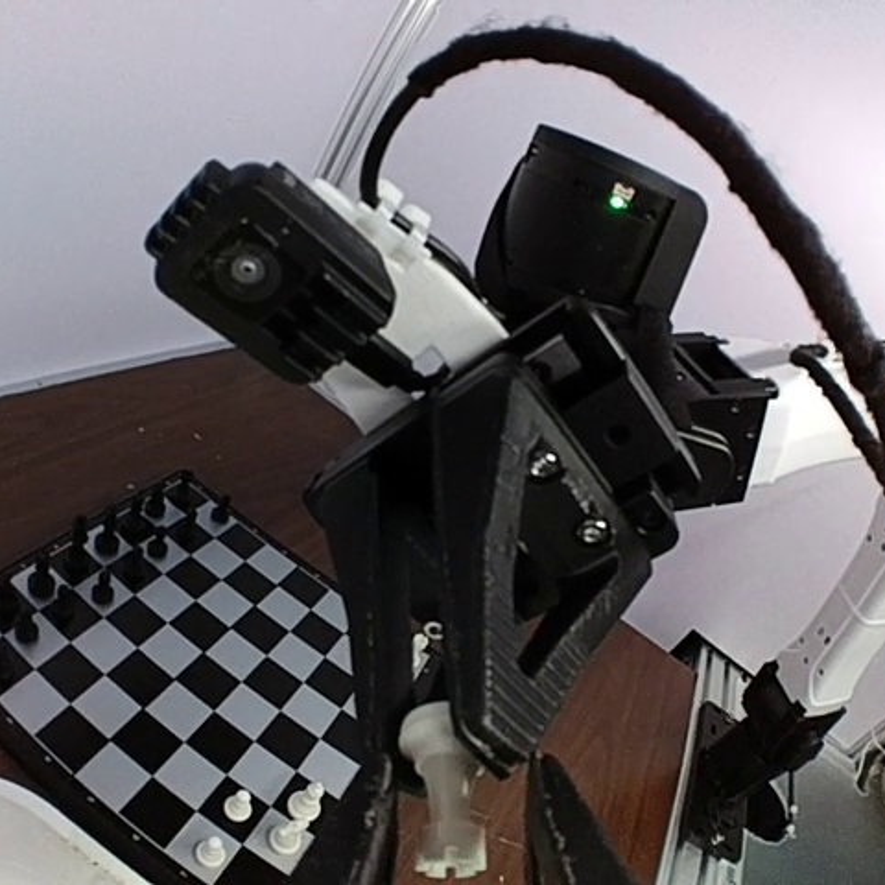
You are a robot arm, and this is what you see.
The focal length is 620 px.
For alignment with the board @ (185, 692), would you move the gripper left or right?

I'd say left.

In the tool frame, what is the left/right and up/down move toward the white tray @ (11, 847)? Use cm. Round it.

The in-plane displacement from the gripper axis to the white tray @ (11, 847) amounts to 21 cm to the left and 16 cm down.

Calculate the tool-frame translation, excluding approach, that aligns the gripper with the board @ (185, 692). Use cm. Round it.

To center the board @ (185, 692) on the tool axis, the gripper moves 17 cm to the left and 19 cm down.

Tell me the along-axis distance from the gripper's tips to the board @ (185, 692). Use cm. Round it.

It's 19 cm.

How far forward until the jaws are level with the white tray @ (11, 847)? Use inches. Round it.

I'd say 2 in.

